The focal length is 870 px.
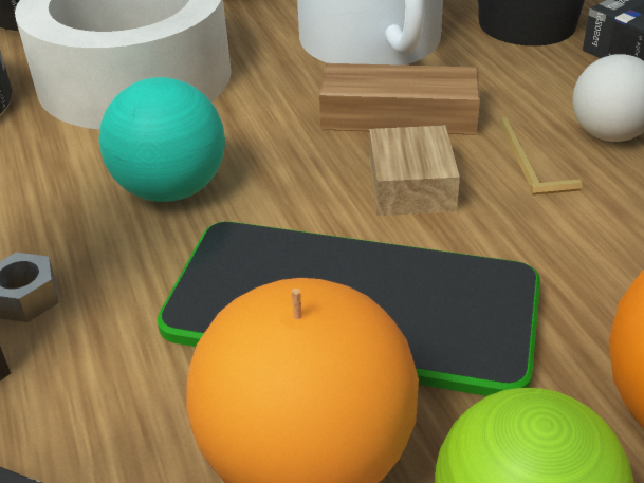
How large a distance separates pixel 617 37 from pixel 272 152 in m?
0.210

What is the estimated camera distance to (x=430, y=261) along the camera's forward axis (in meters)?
0.360

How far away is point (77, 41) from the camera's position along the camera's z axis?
1.422ft

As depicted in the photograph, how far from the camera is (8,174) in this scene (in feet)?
1.414

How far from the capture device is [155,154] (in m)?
0.372

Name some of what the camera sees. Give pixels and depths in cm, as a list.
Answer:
- block [412, 170]: 38.9 cm

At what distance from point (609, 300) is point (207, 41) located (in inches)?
9.62

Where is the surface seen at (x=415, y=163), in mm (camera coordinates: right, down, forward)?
(42, -36, 394)

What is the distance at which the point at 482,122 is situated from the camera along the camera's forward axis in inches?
17.89

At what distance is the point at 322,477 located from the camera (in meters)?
0.246

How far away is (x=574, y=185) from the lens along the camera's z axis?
0.404 meters

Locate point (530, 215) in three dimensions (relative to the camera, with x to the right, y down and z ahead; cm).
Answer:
(9.5, -1.2, 39.4)

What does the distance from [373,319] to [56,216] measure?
0.203 meters

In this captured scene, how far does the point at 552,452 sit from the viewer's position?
0.752 feet
